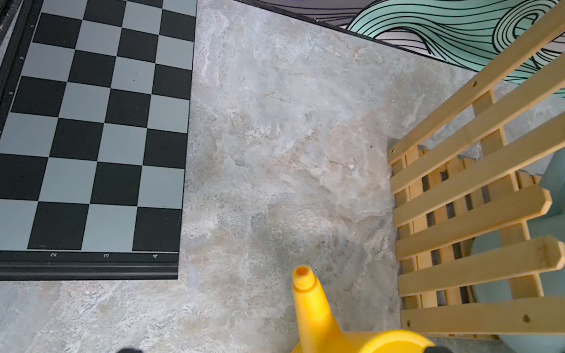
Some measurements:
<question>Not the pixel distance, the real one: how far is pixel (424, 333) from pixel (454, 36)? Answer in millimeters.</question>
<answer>Around 441 millimeters, point to point.</answer>
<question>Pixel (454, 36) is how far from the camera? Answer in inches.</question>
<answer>Estimated at 20.5 inches.</answer>
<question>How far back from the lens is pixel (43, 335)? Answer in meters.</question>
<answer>0.245 meters or so.</answer>
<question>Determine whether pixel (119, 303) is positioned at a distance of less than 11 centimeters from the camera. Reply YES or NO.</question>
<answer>NO</answer>
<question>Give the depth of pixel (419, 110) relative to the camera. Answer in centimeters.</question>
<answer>It's 46.6 centimeters away.</answer>
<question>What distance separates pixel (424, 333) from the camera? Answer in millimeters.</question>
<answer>About 302 millimeters from the camera.</answer>
